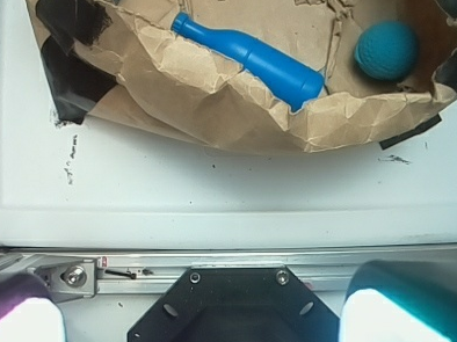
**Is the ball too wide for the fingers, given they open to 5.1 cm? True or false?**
false

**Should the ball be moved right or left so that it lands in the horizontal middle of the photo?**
left

